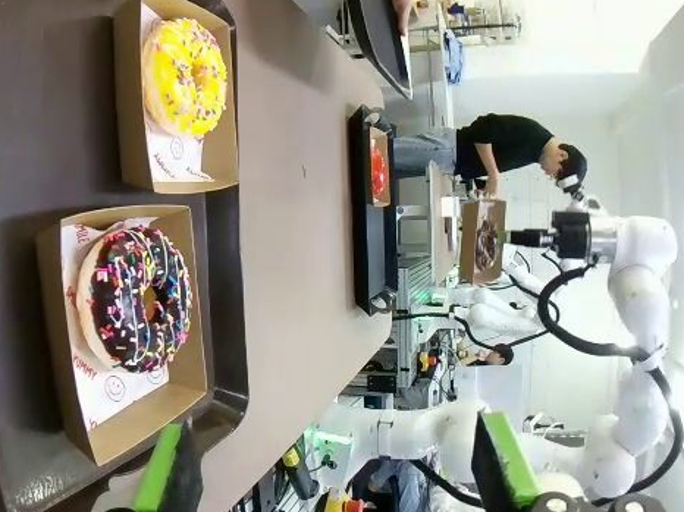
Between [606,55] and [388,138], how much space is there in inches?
160.32

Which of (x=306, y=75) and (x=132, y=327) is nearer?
(x=132, y=327)

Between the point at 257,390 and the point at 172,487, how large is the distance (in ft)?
1.543

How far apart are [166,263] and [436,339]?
2.800 m

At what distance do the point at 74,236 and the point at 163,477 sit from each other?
226 millimetres

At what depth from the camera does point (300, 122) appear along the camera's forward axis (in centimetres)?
69.8

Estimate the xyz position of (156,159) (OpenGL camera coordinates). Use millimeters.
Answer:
(-140, 73, -380)

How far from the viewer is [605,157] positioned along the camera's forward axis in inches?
171.95

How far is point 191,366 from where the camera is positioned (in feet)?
1.256

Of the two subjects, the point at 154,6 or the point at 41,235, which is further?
the point at 154,6

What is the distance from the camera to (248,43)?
1.800ft

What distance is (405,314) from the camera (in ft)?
8.537

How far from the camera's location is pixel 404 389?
8.873 feet

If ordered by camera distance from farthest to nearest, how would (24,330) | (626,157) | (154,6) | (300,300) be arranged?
(626,157)
(300,300)
(154,6)
(24,330)

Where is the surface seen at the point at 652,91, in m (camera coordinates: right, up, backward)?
(2.549, 1.347, -3.699)

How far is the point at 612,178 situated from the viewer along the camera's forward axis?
4374 mm

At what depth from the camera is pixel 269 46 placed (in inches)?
23.71

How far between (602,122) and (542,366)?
7.358 ft

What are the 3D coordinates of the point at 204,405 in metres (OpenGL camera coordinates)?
(-0.121, -0.132, -0.446)

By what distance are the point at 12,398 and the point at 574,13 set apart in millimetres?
5034

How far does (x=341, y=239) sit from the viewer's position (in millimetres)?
874

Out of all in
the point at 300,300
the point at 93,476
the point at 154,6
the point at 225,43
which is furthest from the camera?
the point at 300,300

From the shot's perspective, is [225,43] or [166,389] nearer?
[166,389]
